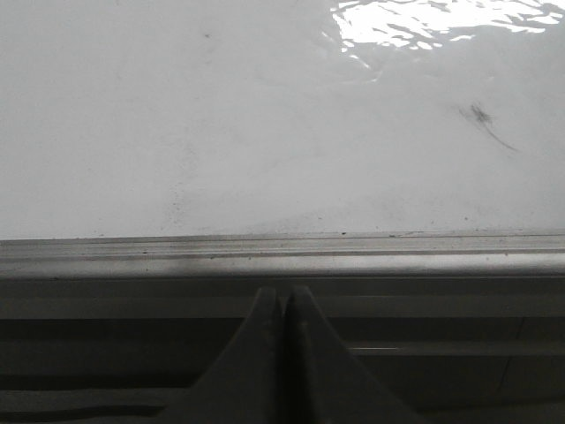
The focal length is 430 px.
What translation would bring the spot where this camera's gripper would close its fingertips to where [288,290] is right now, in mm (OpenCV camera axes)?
(3, 14, 97)

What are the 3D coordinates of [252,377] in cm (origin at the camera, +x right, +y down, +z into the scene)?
(-0.5, 3.0, 7.2)

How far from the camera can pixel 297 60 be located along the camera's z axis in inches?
8.85

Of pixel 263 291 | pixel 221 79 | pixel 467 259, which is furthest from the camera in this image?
pixel 221 79

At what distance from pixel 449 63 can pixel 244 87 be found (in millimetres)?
104

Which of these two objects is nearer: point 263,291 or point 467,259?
point 263,291

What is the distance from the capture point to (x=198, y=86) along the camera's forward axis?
0.227 m

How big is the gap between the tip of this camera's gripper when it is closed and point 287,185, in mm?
109

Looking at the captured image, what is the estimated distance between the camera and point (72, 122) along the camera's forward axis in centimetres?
23.1

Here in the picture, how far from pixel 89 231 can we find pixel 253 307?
15.7 cm

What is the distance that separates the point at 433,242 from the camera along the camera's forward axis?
0.684ft

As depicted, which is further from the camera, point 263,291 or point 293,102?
point 293,102

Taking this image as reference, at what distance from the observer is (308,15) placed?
22.7cm

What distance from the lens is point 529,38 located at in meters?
0.216

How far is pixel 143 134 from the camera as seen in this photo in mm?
227

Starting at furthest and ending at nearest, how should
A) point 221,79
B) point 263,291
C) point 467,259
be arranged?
point 221,79 → point 467,259 → point 263,291

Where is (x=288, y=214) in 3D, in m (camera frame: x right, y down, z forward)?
(0.003, 0.010, 0.217)

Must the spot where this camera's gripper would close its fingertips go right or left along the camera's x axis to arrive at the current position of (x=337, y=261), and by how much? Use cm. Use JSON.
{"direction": "right", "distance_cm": 2.7}

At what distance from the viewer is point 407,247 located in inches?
8.20

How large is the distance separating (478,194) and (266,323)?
0.515 feet

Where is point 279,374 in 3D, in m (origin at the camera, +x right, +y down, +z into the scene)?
(-0.001, 0.037, 0.091)

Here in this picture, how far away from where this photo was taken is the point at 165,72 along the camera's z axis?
0.229 meters

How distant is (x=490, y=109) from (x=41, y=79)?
0.232 m

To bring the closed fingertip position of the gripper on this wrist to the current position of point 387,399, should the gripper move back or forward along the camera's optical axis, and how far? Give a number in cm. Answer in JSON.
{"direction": "back", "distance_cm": 4.9}

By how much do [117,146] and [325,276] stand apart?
0.126 m

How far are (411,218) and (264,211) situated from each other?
0.072 m

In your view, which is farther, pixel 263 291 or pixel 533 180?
pixel 533 180
